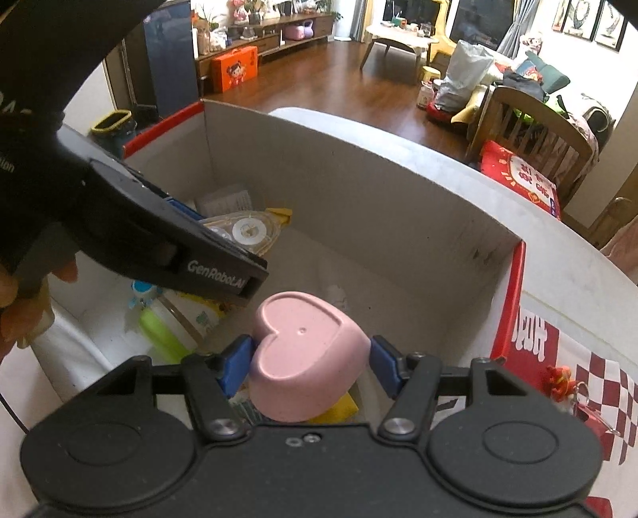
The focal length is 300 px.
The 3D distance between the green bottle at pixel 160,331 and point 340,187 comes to 6.2 inches.
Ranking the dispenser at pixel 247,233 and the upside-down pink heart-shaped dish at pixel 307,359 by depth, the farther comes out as the dispenser.
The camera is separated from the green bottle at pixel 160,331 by 6.6 inches.
